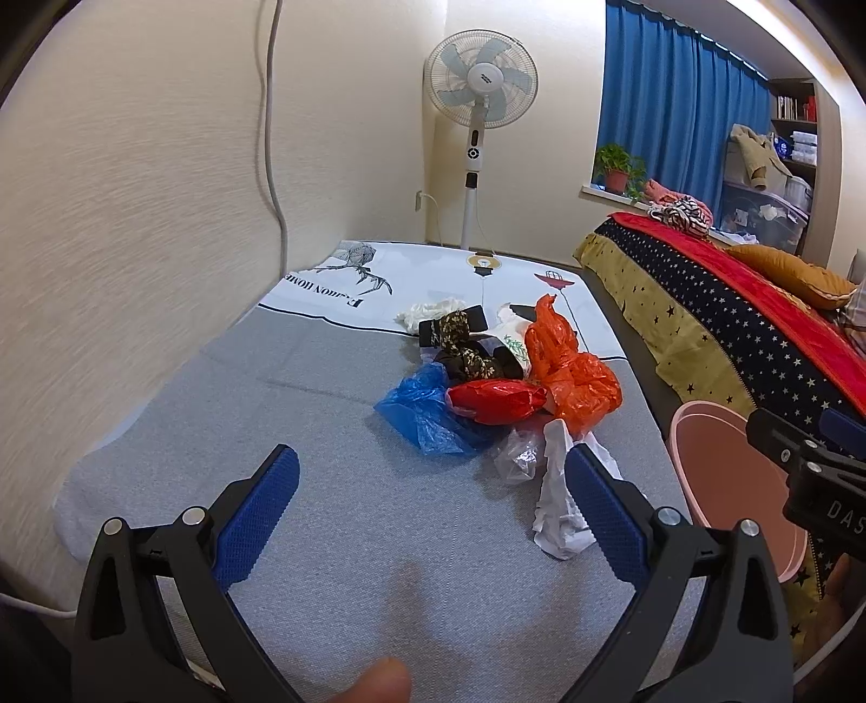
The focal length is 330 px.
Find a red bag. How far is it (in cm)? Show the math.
Location: (496, 400)
Opposite edges: (446, 402), (547, 402)
Size in pixels = 547 - 446 = 101 px
Real size ≈ 7.4 cm
Depth = focal length * real size / size in pixels = 330 * 7.4 / 101 = 24.2 cm
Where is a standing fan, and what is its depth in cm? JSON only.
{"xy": [479, 87], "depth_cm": 93.4}
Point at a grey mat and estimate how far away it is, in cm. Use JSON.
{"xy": [271, 411], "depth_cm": 25.9}
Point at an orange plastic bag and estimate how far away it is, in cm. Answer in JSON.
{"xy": [574, 373], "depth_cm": 25.5}
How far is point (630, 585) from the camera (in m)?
0.145
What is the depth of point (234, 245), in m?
0.327
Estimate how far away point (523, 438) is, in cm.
22.2
